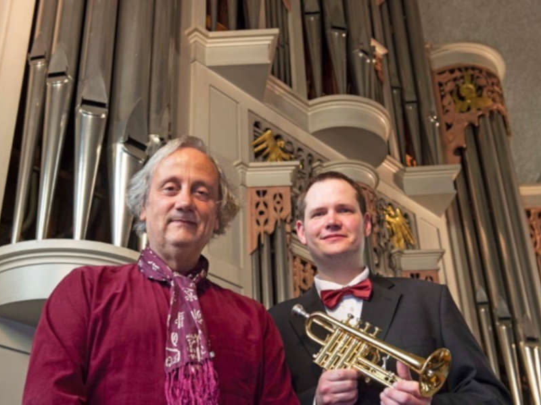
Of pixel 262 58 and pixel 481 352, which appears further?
pixel 262 58

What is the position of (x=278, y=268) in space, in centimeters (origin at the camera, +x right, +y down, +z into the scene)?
(4, 33, 391)

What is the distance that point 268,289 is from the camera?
12.6ft

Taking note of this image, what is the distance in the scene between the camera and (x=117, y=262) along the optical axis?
2988 millimetres

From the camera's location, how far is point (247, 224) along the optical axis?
160 inches

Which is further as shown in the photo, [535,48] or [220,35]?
[535,48]

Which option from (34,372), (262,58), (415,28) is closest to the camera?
(34,372)

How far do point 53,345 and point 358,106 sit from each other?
360cm

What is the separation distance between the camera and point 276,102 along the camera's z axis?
4.93 metres

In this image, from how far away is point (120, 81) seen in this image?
140 inches

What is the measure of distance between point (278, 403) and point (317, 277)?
0.55 meters

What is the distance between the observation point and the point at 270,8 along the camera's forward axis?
5.38 m

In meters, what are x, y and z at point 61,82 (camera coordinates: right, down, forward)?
(-0.91, -0.53, 3.40)

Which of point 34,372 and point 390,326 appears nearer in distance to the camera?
point 34,372

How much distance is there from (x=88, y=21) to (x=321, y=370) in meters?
2.23

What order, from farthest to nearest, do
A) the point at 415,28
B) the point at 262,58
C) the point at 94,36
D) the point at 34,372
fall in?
the point at 415,28 → the point at 262,58 → the point at 94,36 → the point at 34,372

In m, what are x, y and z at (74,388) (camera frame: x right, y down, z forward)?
(-0.42, 0.40, 1.66)

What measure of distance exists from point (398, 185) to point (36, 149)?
315 centimetres

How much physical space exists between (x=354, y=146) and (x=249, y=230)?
1437 mm

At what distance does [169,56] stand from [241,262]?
3.63 feet

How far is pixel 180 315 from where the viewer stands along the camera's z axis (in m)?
1.82

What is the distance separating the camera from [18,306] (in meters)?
2.92

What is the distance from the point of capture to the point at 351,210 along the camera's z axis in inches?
93.1
